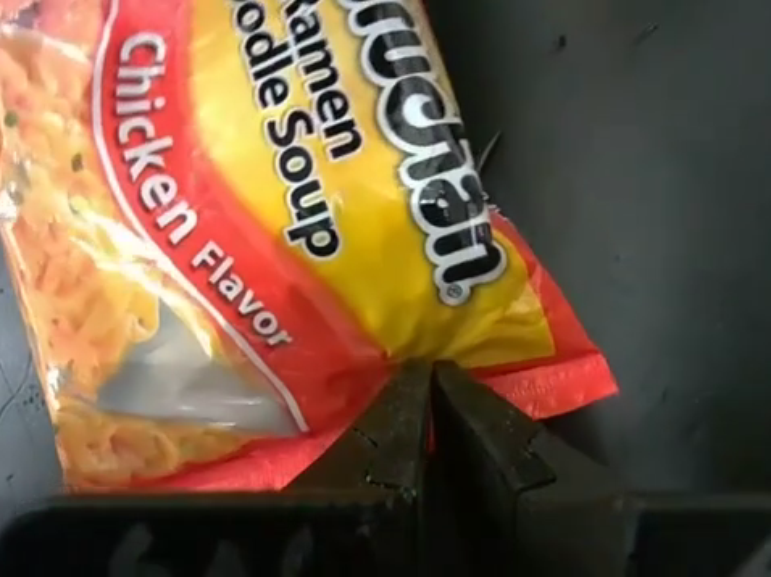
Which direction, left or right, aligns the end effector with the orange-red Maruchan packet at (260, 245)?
Left

